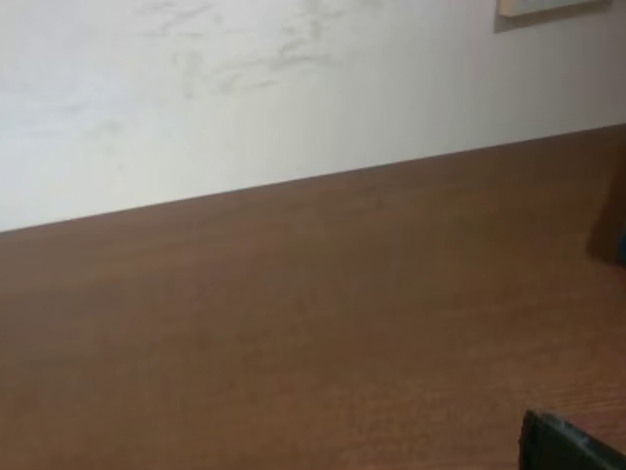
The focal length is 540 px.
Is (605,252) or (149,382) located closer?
(149,382)

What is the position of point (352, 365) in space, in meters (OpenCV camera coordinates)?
(0.024, 0.084, 0.354)

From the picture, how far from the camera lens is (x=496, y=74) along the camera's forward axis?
631 mm

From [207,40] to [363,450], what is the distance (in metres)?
0.420

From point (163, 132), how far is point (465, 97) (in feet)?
1.097

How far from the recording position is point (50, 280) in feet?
1.551

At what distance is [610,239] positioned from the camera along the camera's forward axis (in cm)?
46.9

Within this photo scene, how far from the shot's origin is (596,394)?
12.82 inches

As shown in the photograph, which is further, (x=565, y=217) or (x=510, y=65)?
(x=510, y=65)

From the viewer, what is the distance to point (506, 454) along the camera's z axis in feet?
0.957

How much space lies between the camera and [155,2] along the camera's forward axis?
51.4 cm

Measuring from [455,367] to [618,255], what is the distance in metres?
0.183

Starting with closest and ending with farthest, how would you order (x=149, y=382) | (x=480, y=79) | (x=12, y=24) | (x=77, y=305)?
(x=149, y=382) → (x=77, y=305) → (x=12, y=24) → (x=480, y=79)

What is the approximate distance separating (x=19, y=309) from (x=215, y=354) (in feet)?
0.653

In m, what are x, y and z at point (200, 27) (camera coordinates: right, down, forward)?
(-0.113, -0.207, 0.534)

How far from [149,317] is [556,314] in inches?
11.50

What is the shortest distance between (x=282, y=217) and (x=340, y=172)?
0.393 feet

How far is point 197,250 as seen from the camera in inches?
19.83

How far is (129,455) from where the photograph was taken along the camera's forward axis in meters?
0.296

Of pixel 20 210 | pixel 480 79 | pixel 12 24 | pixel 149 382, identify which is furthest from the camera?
pixel 480 79

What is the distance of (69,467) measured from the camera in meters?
0.289

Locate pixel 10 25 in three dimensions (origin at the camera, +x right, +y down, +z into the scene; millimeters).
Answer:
(-294, -205, 490)

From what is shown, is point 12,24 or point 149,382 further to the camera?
point 12,24
